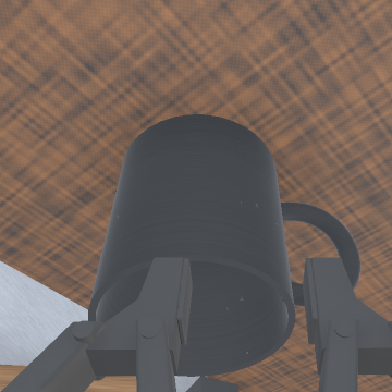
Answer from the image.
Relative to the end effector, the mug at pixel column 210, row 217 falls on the left.
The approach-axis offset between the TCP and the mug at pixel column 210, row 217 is 5 cm.
